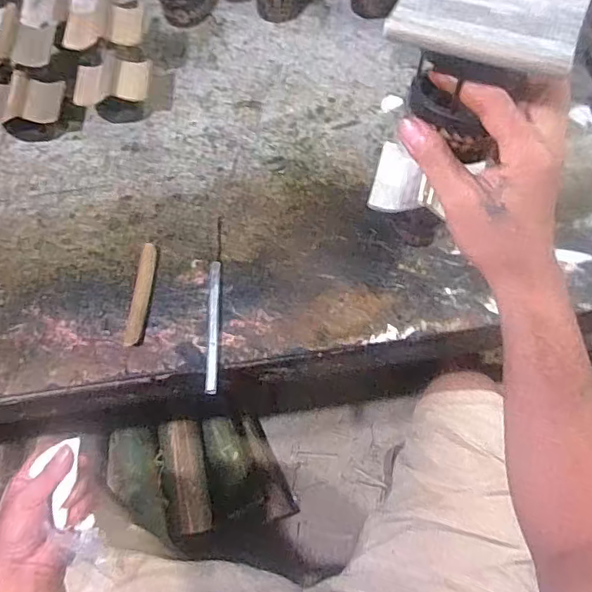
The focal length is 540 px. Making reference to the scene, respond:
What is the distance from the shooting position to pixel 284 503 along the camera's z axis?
101.5cm

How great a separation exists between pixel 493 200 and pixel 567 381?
13.2 centimetres

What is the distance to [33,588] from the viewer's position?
19.51 inches

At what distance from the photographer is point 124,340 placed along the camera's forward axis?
0.644 metres

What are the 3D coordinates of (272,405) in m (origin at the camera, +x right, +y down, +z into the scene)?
(-0.049, 0.227, 1.126)

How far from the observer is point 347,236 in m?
0.712

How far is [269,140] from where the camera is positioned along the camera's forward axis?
79.2cm

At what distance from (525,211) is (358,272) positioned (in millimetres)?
358

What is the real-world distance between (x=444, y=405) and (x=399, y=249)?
7.95 inches

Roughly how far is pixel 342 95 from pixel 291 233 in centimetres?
25.3

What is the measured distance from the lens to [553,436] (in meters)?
0.372

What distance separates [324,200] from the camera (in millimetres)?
743

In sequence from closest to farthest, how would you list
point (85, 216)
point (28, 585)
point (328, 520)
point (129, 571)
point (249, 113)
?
point (28, 585), point (129, 571), point (85, 216), point (249, 113), point (328, 520)

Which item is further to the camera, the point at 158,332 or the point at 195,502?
the point at 195,502

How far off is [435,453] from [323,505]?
521mm

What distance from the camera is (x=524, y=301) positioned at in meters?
0.350

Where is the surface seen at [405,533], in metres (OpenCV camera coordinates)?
(0.120, 0.261, 0.593)

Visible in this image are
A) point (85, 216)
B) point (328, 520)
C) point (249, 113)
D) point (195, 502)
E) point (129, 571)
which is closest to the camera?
point (129, 571)

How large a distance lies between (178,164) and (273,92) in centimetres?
18.9

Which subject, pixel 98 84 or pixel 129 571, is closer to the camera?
pixel 129 571

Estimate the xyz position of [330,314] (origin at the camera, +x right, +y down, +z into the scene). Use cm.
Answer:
(4.2, 2.3, 66.0)

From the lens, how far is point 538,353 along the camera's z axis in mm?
359

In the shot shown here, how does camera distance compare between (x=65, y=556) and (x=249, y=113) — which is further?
(x=249, y=113)
